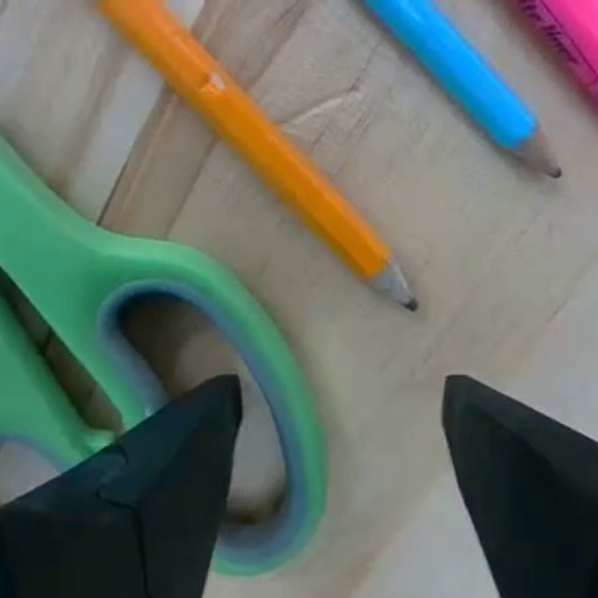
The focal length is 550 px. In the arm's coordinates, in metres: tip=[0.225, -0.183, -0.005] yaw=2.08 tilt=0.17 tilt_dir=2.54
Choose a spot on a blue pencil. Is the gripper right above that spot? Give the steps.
Blue pencil: at (460, 76)
Where the gripper would land: (345, 403)
Offset right in the picture ≈ 0.015 m
Offset up in the picture ≈ 0.060 m
Picture right, in the arm's axes = (cos(yaw), sin(yaw)) = (cos(2.08), sin(2.08)) = (-0.487, 0.873)
Picture up, in the arm's axes = (-sin(yaw), cos(yaw)) = (-0.873, -0.487)
Move = offset right × picture right + offset up × picture up = 0.015 × (-0.487, 0.873) + 0.060 × (-0.873, -0.487) = (-0.060, -0.016) m
Goal = tip + move = (0.225, -0.183) + (-0.060, -0.016) = (0.165, -0.199) m
Length of the move = √((-0.060)² + (-0.016)²) = 0.062 m
Lined up (within 0.02 m)? 0.062 ≥ 0.02, so no
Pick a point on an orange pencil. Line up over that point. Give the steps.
Orange pencil: at (259, 154)
Where the gripper would land: (345, 403)
Offset right in the picture ≈ -0.017 m
Offset up in the picture ≈ 0.048 m
Picture right, in the arm's axes = (cos(yaw), sin(yaw)) = (cos(2.08), sin(2.08)) = (-0.487, 0.873)
Picture up, in the arm's axes = (-sin(yaw), cos(yaw)) = (-0.873, -0.487)
Move = offset right × picture right + offset up × picture up = -0.017 × (-0.487, 0.873) + 0.048 × (-0.873, -0.487) = (-0.034, -0.038) m
Goal = tip + move = (0.225, -0.183) + (-0.034, -0.038) = (0.191, -0.221) m
Length of the move = √((-0.034)² + (-0.038)²) = 0.051 m
Lined up to begin with (within 0.02 m)? 0.051 ≥ 0.02, so no
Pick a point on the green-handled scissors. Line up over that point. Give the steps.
Green-handled scissors: at (5, 321)
Where the gripper would land: (345, 403)
Offset right in the picture ≈ -0.060 m
Offset up in the picture ≈ 0.021 m
Picture right, in the arm's axes = (cos(yaw), sin(yaw)) = (cos(2.08), sin(2.08)) = (-0.487, 0.873)
Picture up, in the arm's axes = (-sin(yaw), cos(yaw)) = (-0.873, -0.487)
Move = offset right × picture right + offset up × picture up = -0.060 × (-0.487, 0.873) + 0.021 × (-0.873, -0.487) = (0.011, -0.063) m
Goal = tip + move = (0.225, -0.183) + (0.011, -0.063) = (0.236, -0.246) m
Length of the move = √(0.011² + (-0.063)²) = 0.064 m
Lined up to begin with (within 0.02 m)? 0.064 ≥ 0.02, so no
